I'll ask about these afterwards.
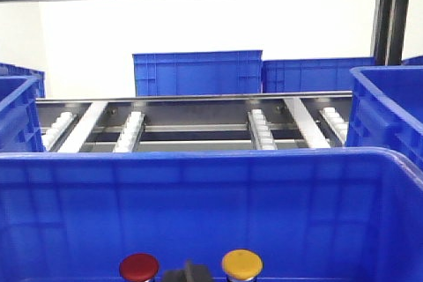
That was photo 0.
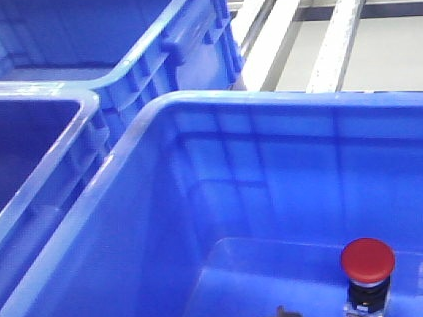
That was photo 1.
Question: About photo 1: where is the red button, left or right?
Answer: right

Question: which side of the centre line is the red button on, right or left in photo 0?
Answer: left

